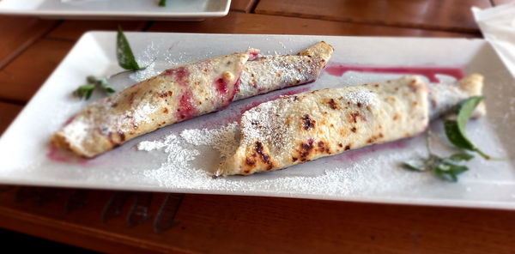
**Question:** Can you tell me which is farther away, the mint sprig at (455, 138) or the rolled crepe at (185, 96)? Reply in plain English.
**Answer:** Of the mint sprig at (455, 138) and the rolled crepe at (185, 96), the one sitting further away is the rolled crepe.

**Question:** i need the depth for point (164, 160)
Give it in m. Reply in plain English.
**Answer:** Along the camera's viewing axis, point (164, 160) is 0.191 metres out.

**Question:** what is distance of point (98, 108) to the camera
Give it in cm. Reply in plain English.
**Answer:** Point (98, 108) sits 18.6 centimetres from the camera.

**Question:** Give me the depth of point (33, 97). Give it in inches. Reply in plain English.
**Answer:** Relative to the camera, point (33, 97) sits at a depth of 7.1 inches.

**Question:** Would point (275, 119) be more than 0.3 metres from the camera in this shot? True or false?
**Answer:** False.

